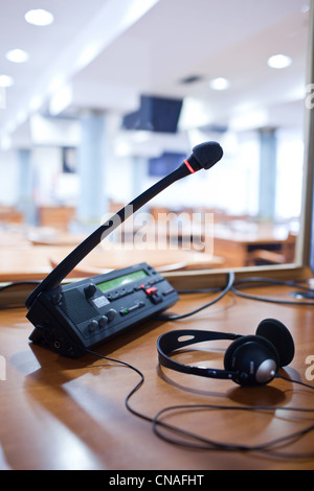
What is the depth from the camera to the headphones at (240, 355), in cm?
47.3
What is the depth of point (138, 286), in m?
0.555
